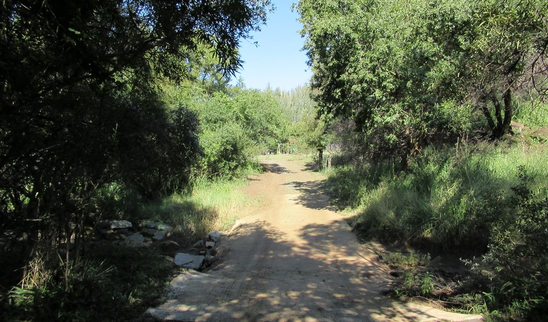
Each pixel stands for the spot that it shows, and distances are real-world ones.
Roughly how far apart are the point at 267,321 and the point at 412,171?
27.3 ft

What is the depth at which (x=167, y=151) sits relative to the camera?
7.16 m

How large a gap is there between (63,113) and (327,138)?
26591 millimetres

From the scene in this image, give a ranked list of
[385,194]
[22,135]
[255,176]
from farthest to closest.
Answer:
[255,176] → [385,194] → [22,135]

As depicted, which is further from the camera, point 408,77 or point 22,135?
point 408,77

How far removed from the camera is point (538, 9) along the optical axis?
4.41 meters

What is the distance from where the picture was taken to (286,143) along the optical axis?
58.1 metres

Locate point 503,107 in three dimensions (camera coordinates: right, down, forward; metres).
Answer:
(8.97, -2.09, 13.34)

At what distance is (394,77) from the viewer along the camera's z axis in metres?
9.74

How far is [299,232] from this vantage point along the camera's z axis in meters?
9.84

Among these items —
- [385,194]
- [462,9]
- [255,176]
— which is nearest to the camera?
[462,9]

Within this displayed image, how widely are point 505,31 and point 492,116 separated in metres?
10.7

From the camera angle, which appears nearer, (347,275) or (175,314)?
(175,314)

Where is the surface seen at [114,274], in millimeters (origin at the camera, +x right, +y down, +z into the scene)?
(-2480, 1768, 5324)

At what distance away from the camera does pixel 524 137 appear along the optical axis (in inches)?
482

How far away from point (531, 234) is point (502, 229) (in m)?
0.64

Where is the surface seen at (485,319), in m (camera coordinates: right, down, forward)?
(2.49, 1.87, 4.03)

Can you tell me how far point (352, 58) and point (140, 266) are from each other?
24.8ft

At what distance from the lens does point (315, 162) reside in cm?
3622

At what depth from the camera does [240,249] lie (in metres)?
8.43

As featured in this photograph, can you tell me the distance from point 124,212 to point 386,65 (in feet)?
29.7

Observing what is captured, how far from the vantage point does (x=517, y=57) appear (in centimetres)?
511

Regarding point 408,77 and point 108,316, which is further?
point 408,77
